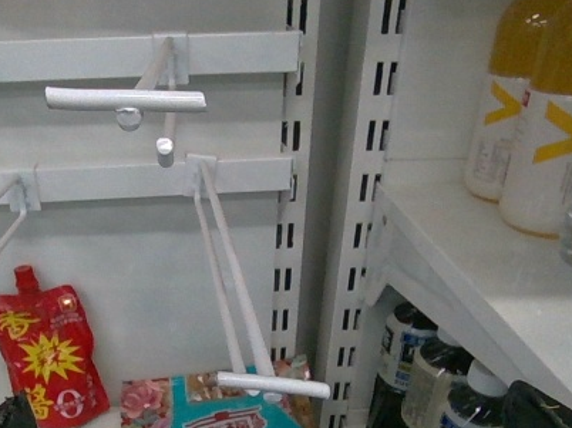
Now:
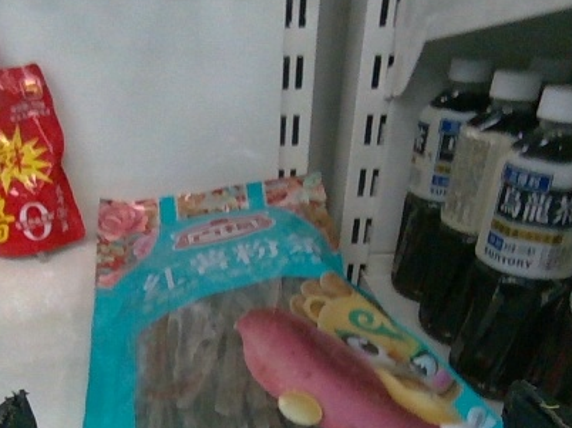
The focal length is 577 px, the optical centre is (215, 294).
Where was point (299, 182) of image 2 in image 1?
[288, 364]
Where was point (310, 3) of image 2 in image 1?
[297, 231]
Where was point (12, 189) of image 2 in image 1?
[51, 380]
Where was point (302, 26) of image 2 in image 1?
[290, 247]
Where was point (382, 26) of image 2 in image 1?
[355, 247]
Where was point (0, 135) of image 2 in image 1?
[41, 338]
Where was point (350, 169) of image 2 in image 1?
[331, 346]
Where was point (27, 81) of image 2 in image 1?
[64, 298]
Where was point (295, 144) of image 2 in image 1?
[284, 329]
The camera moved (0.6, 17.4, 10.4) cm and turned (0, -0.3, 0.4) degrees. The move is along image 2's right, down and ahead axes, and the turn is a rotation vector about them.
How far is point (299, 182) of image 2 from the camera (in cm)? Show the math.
Match in image 1: (288, 364)
Lens distortion: small
Without the rotation = (288, 364) rotated by (0, 0.3, -0.4) degrees = (292, 364)
Shift in y = 364 - 182 = 182 px
Pixels from centre = 364 - 294 = 70 px
Depth = (focal length · move down - pixels from centre · move ahead) / shift = (577 · 17.4 - 70 · 10.4) / 182 = (10039.8 - 728) / 182 = 9311.8 / 182 = 51.2 cm
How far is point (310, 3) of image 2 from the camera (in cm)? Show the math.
Match in image 1: (297, 231)
Lens distortion: small
Without the rotation = (297, 231) rotated by (0, 0.3, -0.4) degrees = (300, 230)
Shift in y = 230 - 3 = 227 px
Pixels from centre = 230 - 294 = -64 px
Depth = (focal length · move down - pixels from centre · move ahead) / shift = (577 · 17.4 - (-64) · 10.4) / 227 = (10039.8 - (-665.6)) / 227 = 10705.4 / 227 = 47.2 cm
